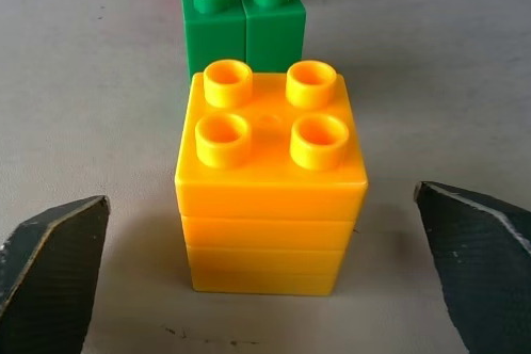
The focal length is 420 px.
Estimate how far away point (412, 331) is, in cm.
8.9
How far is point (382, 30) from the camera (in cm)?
16.7
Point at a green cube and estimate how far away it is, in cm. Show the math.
Pixel: (273, 6)
Endpoints: (247, 16), (303, 7)
Apparent span = sqrt((303 - 247)^2 + (16 - 7)^2) = 57 px
Actual span: about 1.6 cm
Depth = focal length * actual span / apparent span = 420 * 1.6 / 57 = 11.8 cm
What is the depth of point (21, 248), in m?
0.066
